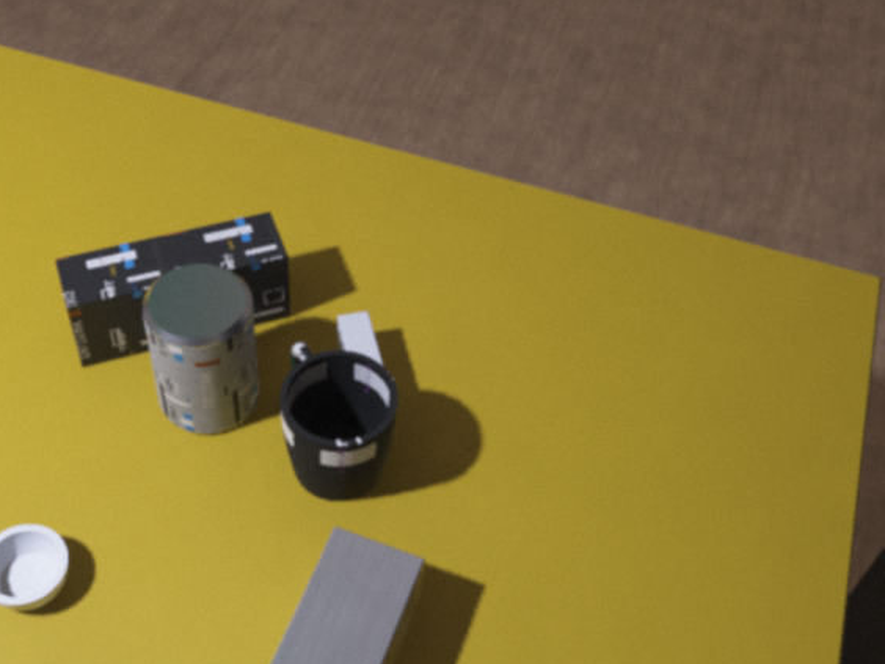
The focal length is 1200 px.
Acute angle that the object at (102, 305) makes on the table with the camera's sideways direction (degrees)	21°
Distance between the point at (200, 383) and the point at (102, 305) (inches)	4 inches
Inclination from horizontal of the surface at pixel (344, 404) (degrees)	84°
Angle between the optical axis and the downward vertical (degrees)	39°
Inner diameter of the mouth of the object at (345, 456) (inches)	3 inches
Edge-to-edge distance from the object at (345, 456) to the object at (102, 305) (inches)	3 inches
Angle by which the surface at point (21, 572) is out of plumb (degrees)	90°
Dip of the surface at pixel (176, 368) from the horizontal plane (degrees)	90°
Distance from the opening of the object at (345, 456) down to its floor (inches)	3 inches
